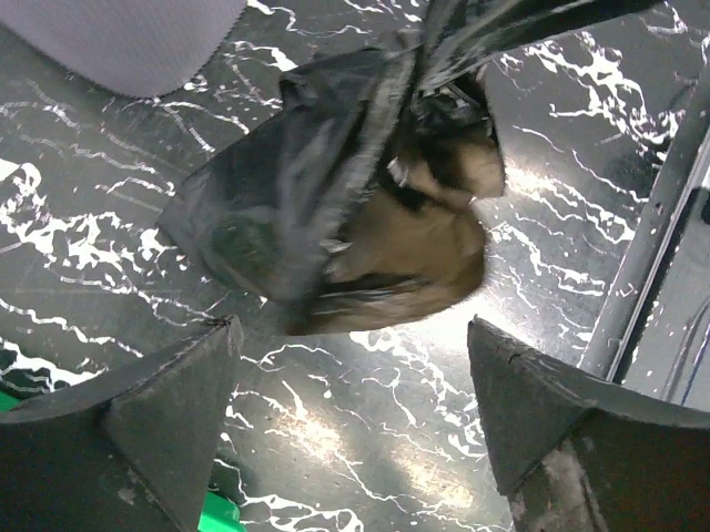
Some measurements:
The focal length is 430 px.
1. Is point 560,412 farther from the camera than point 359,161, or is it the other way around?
point 359,161
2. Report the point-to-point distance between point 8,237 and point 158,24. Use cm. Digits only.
21.3
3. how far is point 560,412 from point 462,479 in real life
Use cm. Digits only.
33.6
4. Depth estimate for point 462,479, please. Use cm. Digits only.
37.4
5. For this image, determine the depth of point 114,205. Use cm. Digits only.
35.7
